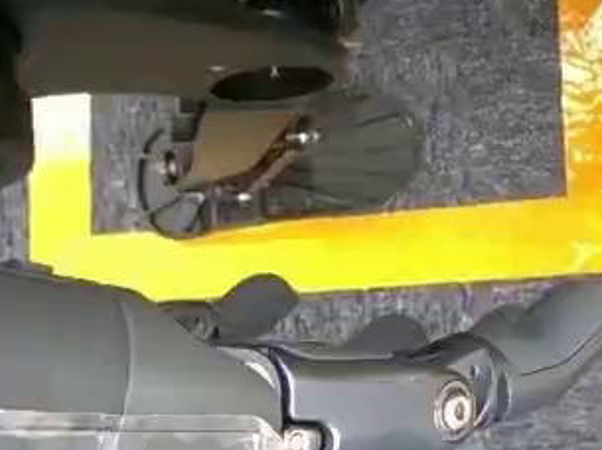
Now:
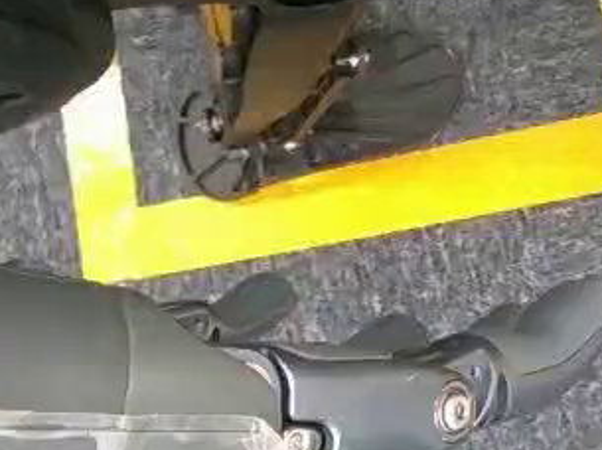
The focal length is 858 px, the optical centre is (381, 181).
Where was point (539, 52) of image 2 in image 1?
[498, 132]
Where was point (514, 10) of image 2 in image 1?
[477, 88]
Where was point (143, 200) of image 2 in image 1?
[97, 228]
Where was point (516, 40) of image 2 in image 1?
[476, 117]
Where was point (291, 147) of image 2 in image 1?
[244, 198]
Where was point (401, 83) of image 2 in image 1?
[360, 146]
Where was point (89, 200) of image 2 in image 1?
[44, 220]
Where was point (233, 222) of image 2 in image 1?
[182, 261]
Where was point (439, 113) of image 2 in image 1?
[393, 180]
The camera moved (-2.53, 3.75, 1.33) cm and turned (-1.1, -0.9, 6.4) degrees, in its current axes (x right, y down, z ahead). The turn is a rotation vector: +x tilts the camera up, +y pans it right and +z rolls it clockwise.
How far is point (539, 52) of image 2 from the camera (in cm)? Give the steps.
Same point in image 1: (498, 132)
Lens distortion: small
Without the rotation = (498, 132) rotated by (1.1, 0.9, -6.4) degrees = (505, 102)
Disparity in y = 102 − 52 = 50 px
Pixels from centre = 102 − 181 = -79 px
Depth = (focal length × move down − pixels from centre × move ahead) / disparity = (858 × 3.75 − (-79) × 1.33) / 50 = (3217.5 − (-105.07)) / 50 = 3322.57 / 50 = 66.5 cm
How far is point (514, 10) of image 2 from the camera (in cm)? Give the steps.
Same point in image 1: (477, 88)
Lens distortion: small
Without the rotation = (477, 88) rotated by (1.1, 0.9, -6.4) degrees = (479, 60)
Disparity in y = 60 − 10 = 50 px
Pixels from centre = 60 − 181 = -121 px
Depth = (focal length × move down − pixels from centre × move ahead) / disparity = (858 × 3.75 − (-121) × 1.33) / 50 = (3217.5 − (-160.93)) / 50 = 3378.43 / 50 = 67.6 cm
